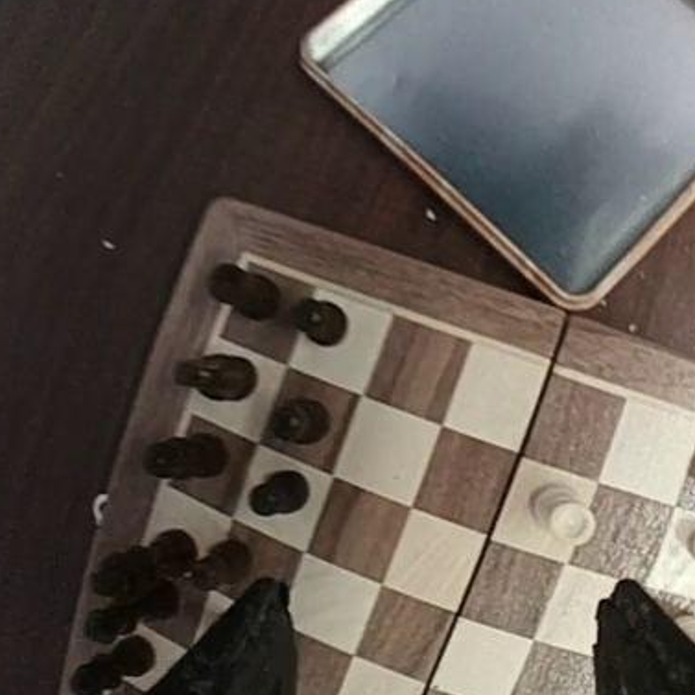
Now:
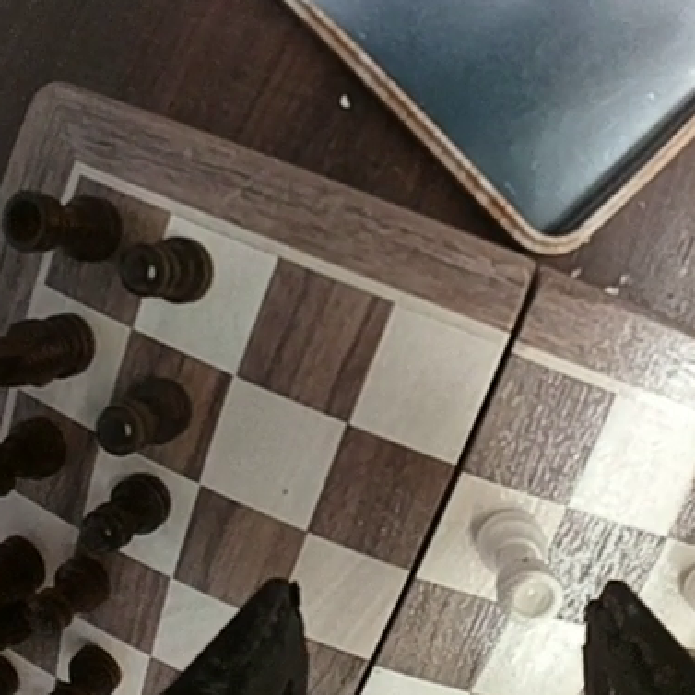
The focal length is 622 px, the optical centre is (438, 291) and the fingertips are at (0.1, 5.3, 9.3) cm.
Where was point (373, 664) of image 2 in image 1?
[458, 616]
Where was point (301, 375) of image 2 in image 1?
[410, 393]
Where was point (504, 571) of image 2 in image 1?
[555, 533]
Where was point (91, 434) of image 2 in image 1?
[251, 443]
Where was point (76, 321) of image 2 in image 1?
[245, 362]
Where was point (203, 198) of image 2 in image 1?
[340, 276]
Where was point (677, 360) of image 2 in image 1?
[671, 374]
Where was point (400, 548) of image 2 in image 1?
[480, 517]
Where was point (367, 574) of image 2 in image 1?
[455, 539]
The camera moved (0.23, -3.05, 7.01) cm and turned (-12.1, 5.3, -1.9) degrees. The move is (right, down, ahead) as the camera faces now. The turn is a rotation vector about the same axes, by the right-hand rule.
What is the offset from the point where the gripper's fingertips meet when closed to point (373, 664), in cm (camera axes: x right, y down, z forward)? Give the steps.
In image 1: (458, 616)
Lens distortion: large, but it has little effect on this depth
With the camera's turn undone = (458, 616) rotated by (12.1, -5.3, 1.9) degrees = (393, 463)
Disparity in y = 463 - 664 = -201 px
Pixels from centre = 463 - 291 = 172 px
Depth = (focal length · move down - pixels from centre · move ahead) / disparity = (622 · (-3.05) - 172 · 7.01) / (-201) = (-1897.1 - 1205.72) / (-201) = -3102.82 / (-201) = 15.4 cm
Right of the camera ≈ -1.9 cm
Down from the camera ≈ 10.5 cm
Offset = (right, down, depth) - fingertips = (-1.9, 10.5, 15.4) - (0.1, 5.3, 9.3) = (-2.0, 5.2, 6.1) cm
If I closed now, would that point be between the fingertips? no
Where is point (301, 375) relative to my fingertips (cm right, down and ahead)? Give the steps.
In image 1: (410, 393)
Lens distortion: small
With the camera's turn undone = (410, 393) rotated by (12.1, -5.3, 1.9) degrees = (351, 259)
Disparity in y = 259 - 375 = -116 px
Pixels from centre = 259 - 291 = -32 px
Depth = (focal length · move down - pixels from centre · move ahead) / disparity = (622 · (-3.05) - (-32) · 7.01) / (-116) = (-1897.1 - (-224.32)) / (-116) = -1672.78 / (-116) = 14.4 cm
Right of the camera = (x - centre x) · depth / focal length = (301 - 438) · 14.4 / 622 = -3.2 cm
Down from the camera = (y - centre y) · depth / focal length = (375 - 291) · 14.4 / 622 = 1.9 cm
Offset = (right, down, depth) - fingertips = (-3.2, 1.9, 14.4) - (0.1, 5.3, 9.3) = (-3.3, -3.4, 5.1) cm
If I closed now, would that point be between the fingertips? no
